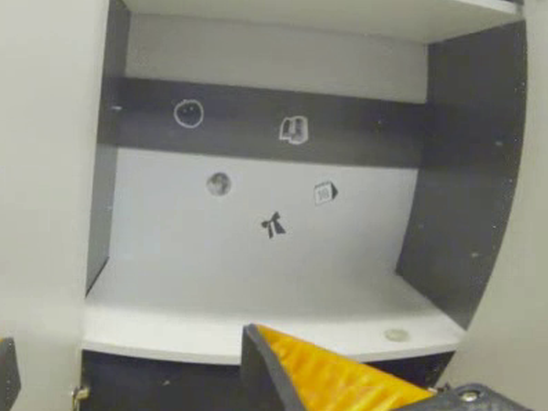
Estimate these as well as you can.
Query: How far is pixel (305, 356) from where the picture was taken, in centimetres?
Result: 13.8 cm
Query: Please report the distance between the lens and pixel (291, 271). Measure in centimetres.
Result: 75.0 cm
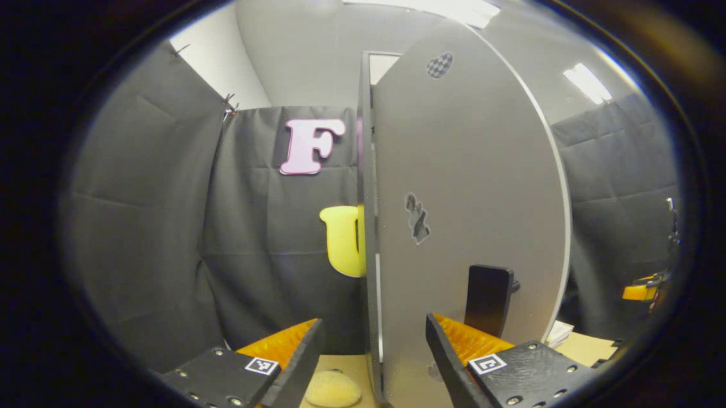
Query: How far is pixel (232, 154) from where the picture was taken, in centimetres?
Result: 78.7 cm
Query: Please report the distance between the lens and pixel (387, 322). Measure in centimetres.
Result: 27.3 cm
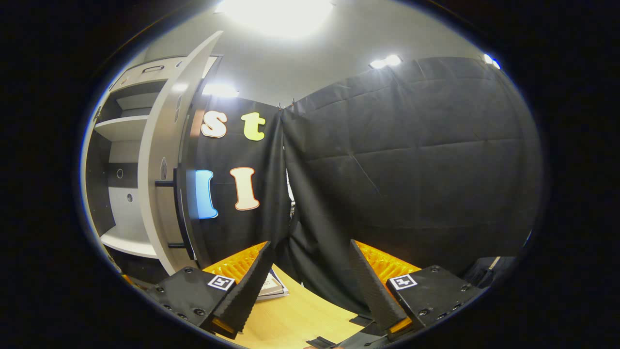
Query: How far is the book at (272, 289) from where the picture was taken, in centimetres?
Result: 46.1 cm
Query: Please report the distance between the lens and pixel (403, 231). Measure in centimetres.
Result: 52.3 cm
